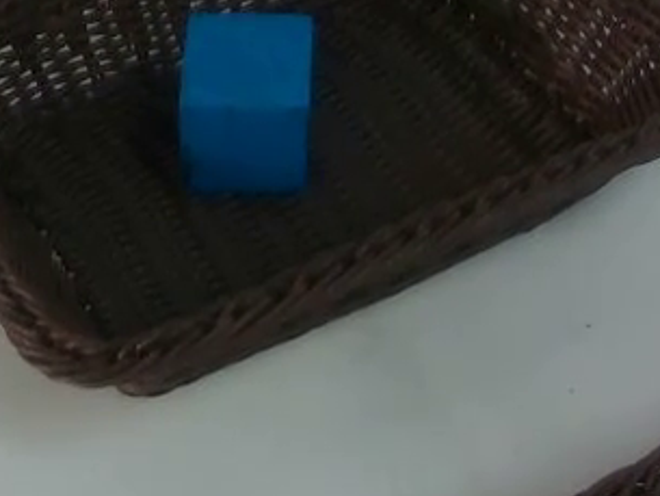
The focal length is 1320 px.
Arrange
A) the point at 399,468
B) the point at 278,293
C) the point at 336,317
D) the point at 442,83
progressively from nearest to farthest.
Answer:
the point at 278,293
the point at 399,468
the point at 336,317
the point at 442,83

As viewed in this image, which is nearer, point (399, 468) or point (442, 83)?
point (399, 468)

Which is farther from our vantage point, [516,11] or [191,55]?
[516,11]

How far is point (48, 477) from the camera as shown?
0.480m

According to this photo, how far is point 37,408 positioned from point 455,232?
0.170 m

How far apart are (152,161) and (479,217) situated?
0.149 meters

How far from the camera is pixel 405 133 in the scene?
566 mm

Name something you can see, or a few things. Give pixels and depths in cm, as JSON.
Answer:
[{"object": "blue cube", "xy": [247, 98], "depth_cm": 49.9}]

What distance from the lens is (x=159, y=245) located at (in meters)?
0.523

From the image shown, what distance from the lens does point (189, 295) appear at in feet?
1.673

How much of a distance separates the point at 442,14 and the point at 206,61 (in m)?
0.142

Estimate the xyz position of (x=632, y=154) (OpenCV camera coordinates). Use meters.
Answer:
(0.108, -0.033, 0.500)

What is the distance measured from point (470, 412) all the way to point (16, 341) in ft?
0.579

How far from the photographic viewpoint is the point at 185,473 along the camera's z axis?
48.4 cm

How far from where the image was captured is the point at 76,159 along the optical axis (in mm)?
548

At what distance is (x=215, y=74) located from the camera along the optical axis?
50.5 centimetres

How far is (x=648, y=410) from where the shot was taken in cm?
51.1

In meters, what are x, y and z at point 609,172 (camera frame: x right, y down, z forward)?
(0.101, -0.027, 0.501)
